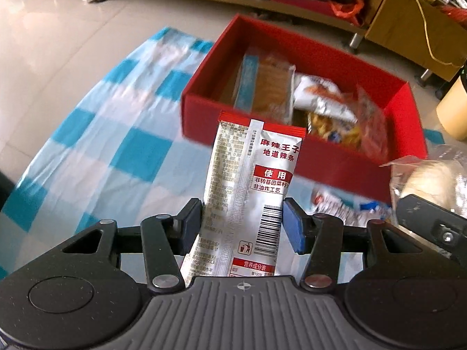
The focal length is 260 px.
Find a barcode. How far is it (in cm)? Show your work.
Location: (266, 244)
Edge pixels: (264, 255), (274, 206)
Size in pixels = √((274 − 264)² + (255 − 206)²) = 50 px
Real size ≈ 3.0 cm
Depth = focal length × real size / size in pixels = 260 × 3.0 / 50 = 15.6 cm
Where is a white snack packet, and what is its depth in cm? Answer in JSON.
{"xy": [254, 155], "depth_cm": 16.2}
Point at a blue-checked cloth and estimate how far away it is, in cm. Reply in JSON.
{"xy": [120, 160], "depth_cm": 26.1}
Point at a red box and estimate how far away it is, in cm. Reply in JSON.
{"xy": [323, 162], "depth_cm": 25.6}
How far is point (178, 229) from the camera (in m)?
0.10
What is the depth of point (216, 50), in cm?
28.9
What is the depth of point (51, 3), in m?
0.89
